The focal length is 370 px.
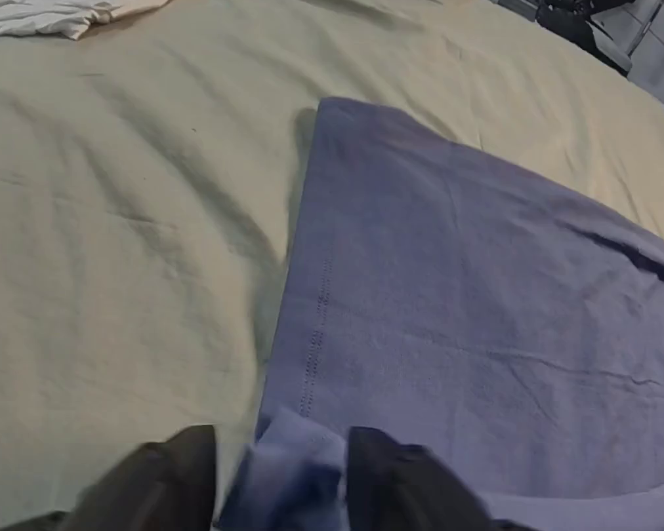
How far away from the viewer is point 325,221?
0.20m

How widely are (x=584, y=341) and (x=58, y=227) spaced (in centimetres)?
32.8

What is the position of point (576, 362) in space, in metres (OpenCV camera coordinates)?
(0.156, 0.059, 0.199)

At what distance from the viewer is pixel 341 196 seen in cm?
21.5

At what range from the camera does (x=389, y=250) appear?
204 mm

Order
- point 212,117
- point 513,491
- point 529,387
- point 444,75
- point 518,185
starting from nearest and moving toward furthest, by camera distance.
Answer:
point 513,491 < point 529,387 < point 212,117 < point 518,185 < point 444,75

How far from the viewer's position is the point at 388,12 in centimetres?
39.8

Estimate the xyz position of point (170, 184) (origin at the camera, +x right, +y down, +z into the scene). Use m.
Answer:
(-0.090, -0.047, 0.193)

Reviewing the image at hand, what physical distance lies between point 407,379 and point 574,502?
0.13 m

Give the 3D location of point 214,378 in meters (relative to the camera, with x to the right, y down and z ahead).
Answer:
(-0.050, 0.049, 0.150)

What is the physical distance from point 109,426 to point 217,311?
72 millimetres

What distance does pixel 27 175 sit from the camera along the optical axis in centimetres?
17.4

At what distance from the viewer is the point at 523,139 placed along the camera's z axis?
0.31 m

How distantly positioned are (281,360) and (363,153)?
0.14 m

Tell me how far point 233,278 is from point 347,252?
0.200 ft

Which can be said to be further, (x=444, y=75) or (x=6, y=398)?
(x=444, y=75)

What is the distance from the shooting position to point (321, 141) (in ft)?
0.77

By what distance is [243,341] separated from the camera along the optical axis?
160mm

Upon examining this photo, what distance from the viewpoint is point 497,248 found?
0.739ft

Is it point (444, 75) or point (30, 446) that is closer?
point (30, 446)

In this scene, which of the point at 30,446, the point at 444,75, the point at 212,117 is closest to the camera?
the point at 30,446

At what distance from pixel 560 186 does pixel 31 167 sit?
404mm

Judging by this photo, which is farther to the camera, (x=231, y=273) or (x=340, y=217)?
(x=340, y=217)
